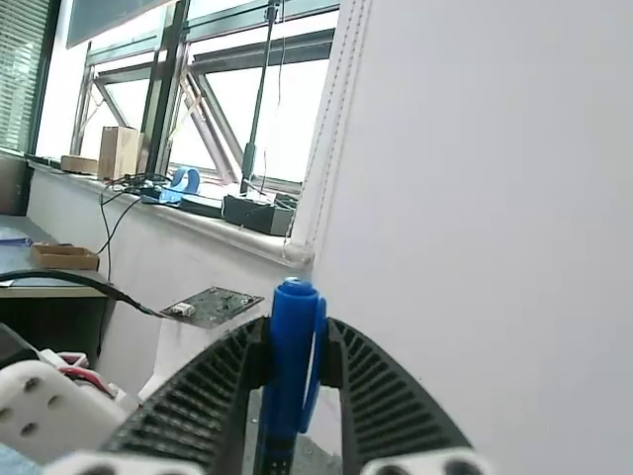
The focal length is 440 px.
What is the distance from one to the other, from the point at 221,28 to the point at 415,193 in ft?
3.151

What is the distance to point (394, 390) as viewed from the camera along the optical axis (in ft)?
0.309

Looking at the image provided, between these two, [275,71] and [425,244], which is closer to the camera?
[425,244]

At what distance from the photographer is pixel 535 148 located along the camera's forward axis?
0.507m

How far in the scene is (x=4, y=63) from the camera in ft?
6.468

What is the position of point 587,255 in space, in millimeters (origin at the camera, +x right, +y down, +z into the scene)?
(273, 18, 467)

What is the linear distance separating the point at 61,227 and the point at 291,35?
1044 millimetres

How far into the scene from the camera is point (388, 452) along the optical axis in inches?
3.11

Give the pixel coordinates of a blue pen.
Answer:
(293, 377)

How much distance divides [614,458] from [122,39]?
1.941 meters

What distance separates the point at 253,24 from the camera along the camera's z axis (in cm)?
118.5

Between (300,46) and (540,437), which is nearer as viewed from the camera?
(540,437)

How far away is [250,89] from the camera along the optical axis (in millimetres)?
1185

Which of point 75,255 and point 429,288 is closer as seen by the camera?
point 429,288

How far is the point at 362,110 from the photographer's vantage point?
0.677m

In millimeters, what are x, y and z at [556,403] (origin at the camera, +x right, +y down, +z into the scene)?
(251, 180, 487)

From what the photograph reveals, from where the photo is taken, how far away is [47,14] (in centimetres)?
204.3

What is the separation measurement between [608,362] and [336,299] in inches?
14.19
